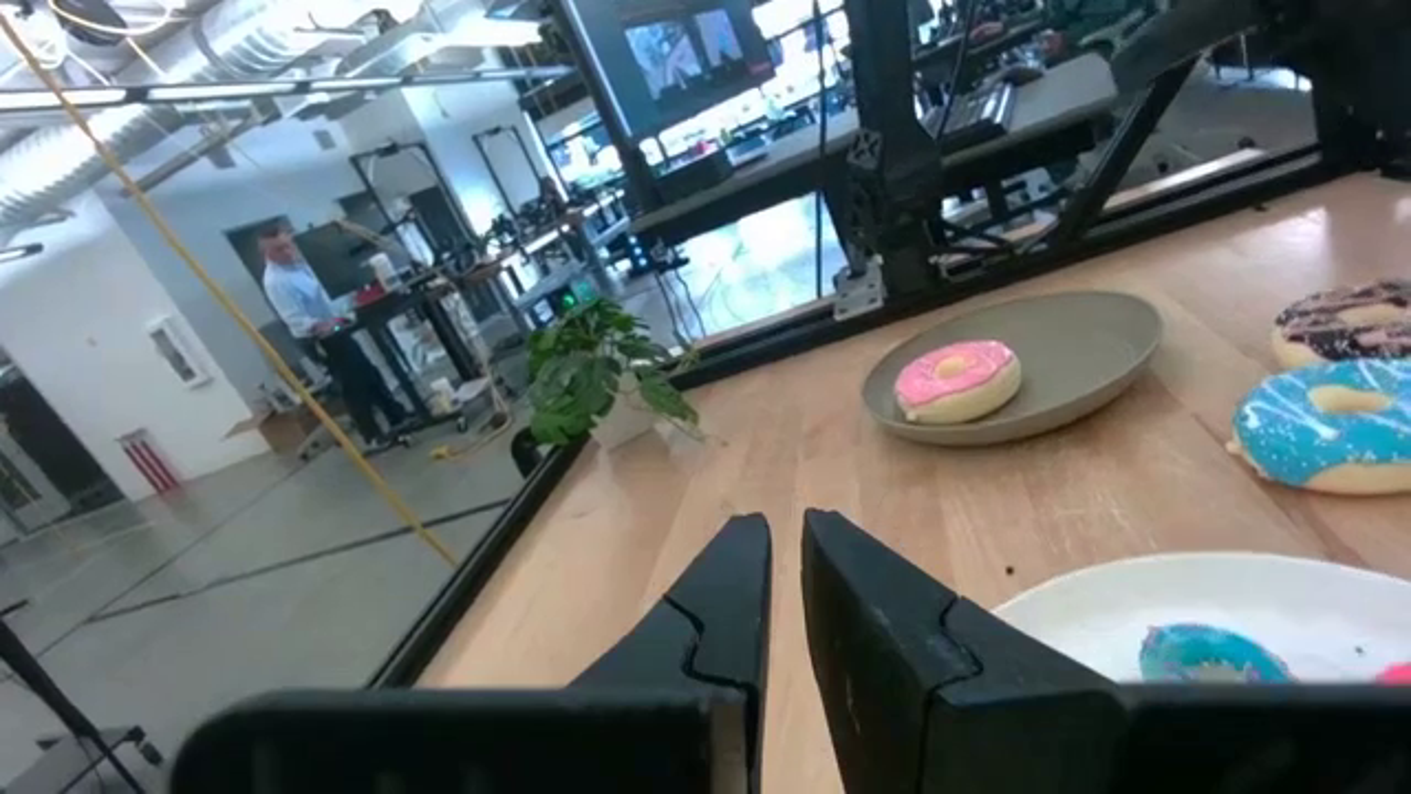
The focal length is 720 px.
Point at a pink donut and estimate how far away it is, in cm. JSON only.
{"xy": [973, 367], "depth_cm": 46.4}
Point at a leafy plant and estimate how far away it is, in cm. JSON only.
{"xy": [589, 349], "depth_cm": 66.2}
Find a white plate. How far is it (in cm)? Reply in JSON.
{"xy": [1319, 609], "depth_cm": 24.5}
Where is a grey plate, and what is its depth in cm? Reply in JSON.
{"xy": [1081, 338], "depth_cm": 49.5}
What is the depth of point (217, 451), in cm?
480.8
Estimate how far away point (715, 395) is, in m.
0.720
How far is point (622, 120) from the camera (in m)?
1.079
